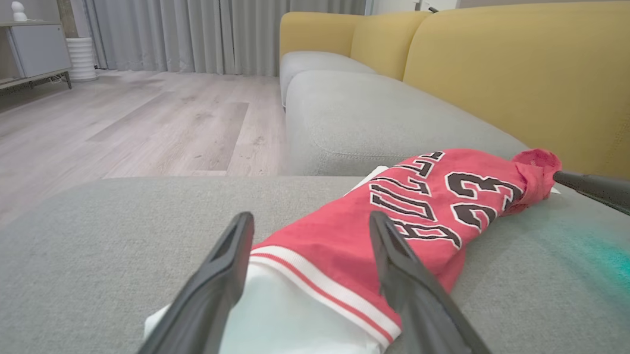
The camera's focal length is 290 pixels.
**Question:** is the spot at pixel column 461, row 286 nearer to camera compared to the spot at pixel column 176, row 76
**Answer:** yep

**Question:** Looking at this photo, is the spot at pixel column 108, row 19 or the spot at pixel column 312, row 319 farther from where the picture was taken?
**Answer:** the spot at pixel column 108, row 19

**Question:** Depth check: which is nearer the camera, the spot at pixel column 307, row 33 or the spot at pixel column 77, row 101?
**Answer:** the spot at pixel column 77, row 101

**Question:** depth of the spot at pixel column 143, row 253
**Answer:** 0.24m

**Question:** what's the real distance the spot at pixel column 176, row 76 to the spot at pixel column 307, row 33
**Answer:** 1.42m

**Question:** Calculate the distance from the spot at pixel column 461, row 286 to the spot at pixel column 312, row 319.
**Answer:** 0.13m

